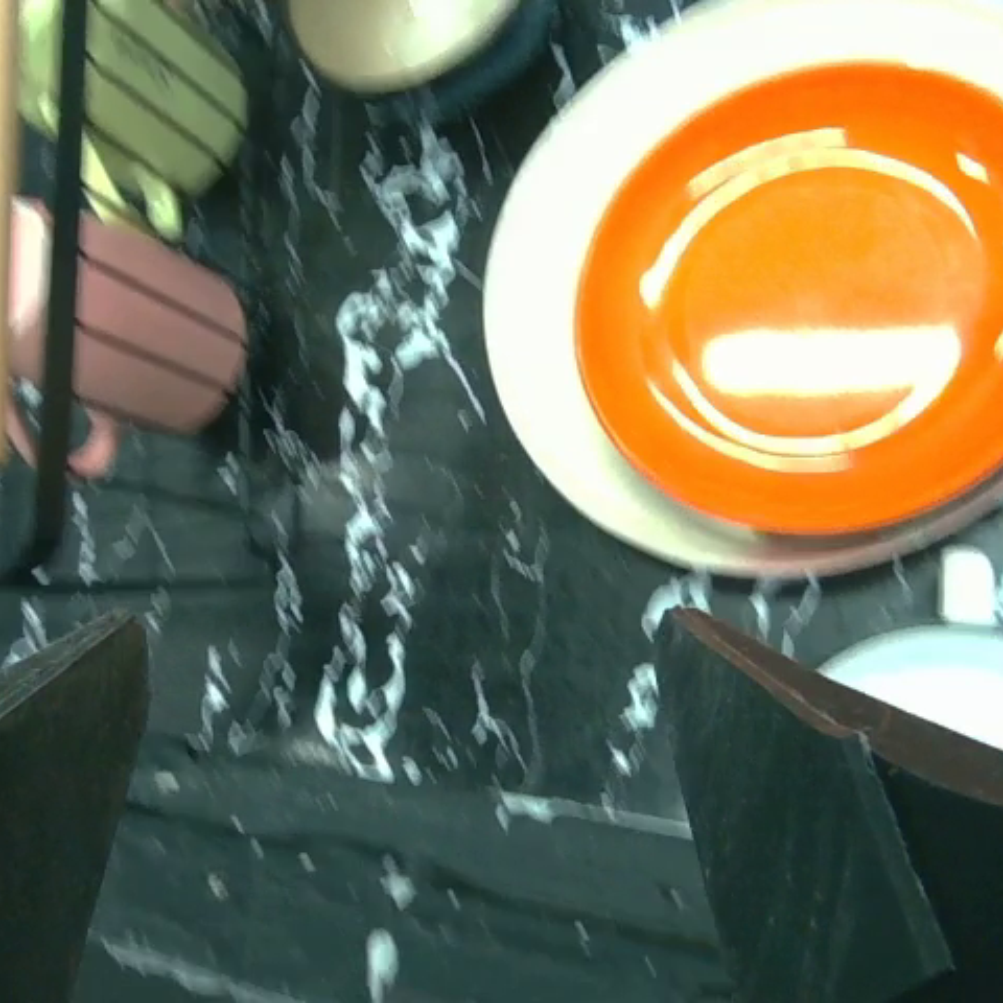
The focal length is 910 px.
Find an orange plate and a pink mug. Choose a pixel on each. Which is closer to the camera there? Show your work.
Orange plate: pixel (841, 287), depth: about 28.9 cm
Pink mug: pixel (157, 308), depth: about 36.7 cm
Compare the depths: 28.9 < 36.7
Answer: orange plate
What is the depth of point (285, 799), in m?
0.416
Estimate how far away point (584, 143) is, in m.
0.348
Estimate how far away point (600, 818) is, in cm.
35.1
